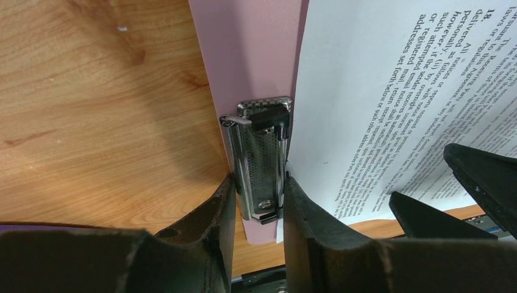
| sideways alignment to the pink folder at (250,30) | left: 0.003 metres |
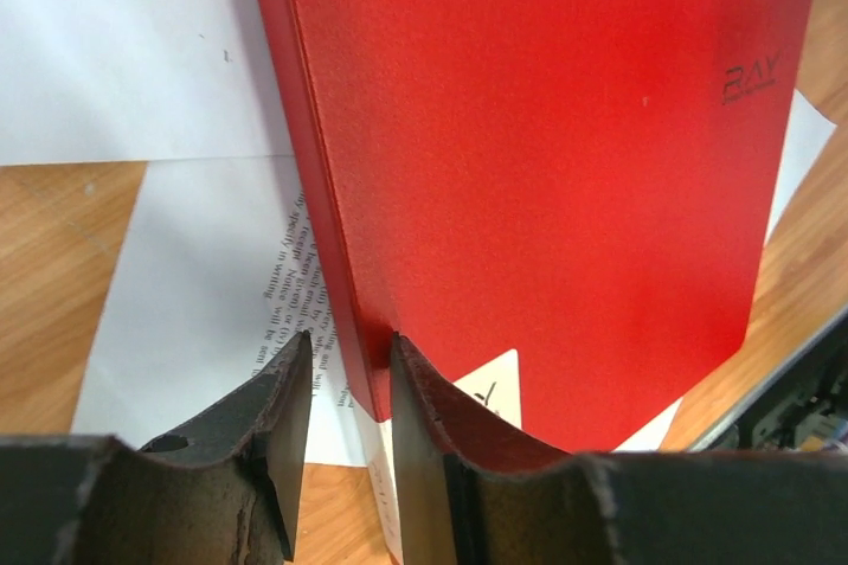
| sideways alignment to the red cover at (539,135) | right: 0.059 metres |
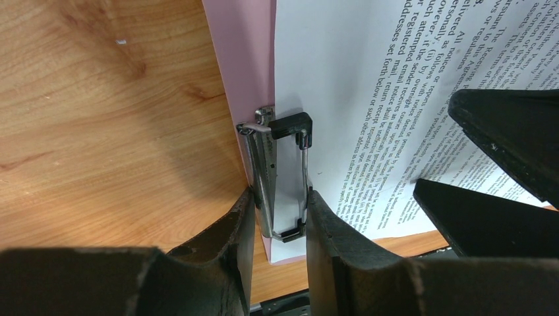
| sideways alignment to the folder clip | left: 0.008 metres |
